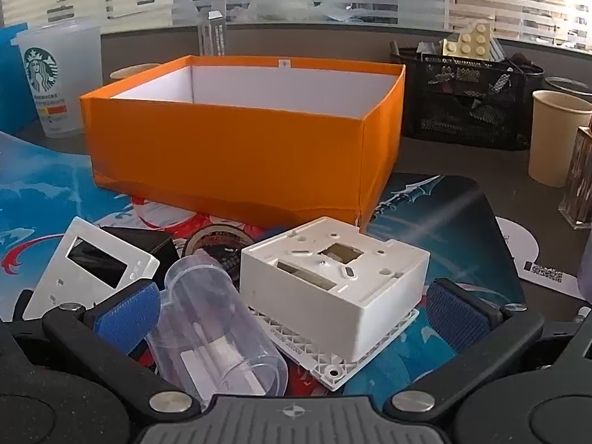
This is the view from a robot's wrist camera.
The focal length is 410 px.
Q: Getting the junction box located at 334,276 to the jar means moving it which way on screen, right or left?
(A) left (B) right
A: A
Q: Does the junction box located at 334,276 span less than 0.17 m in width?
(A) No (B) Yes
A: B
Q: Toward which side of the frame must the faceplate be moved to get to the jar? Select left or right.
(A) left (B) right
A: B
